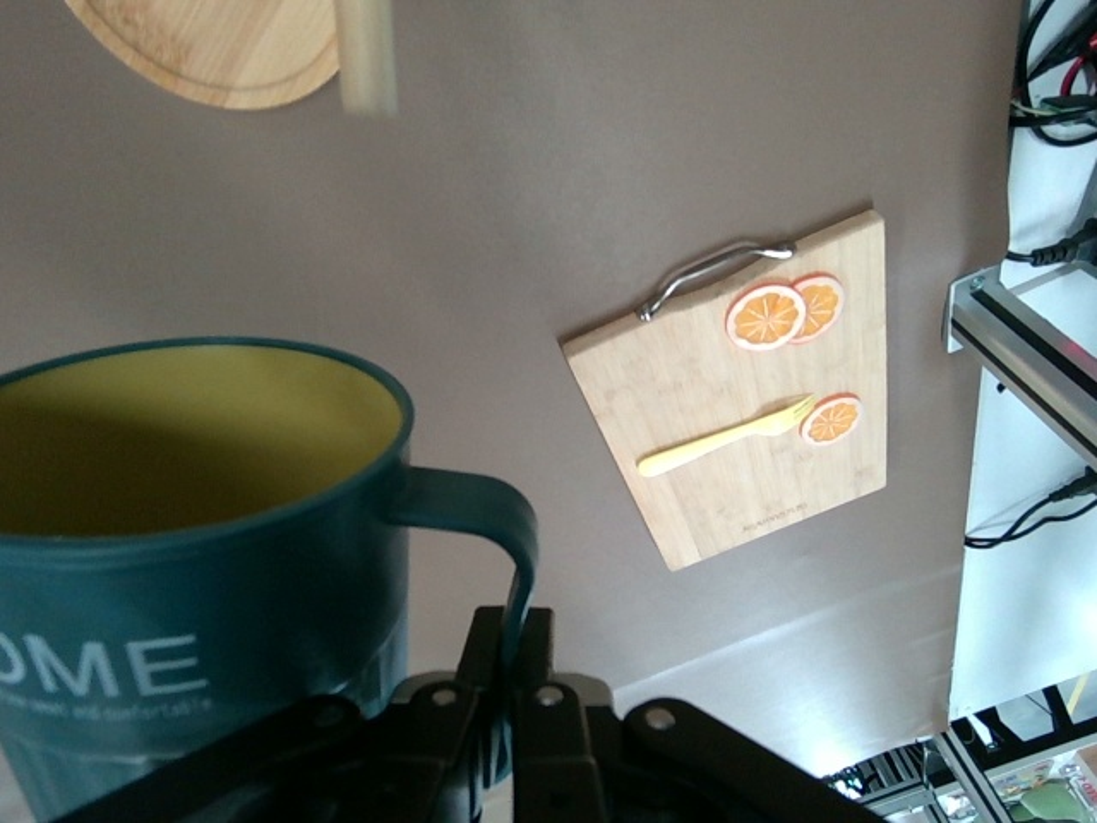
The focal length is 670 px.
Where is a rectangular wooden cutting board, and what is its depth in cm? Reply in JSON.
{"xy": [664, 381], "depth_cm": 51.1}
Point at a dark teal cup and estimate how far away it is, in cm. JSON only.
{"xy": [211, 496], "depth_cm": 16.4}
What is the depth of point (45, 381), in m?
0.14
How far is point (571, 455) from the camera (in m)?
0.57
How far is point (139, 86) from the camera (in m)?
0.32
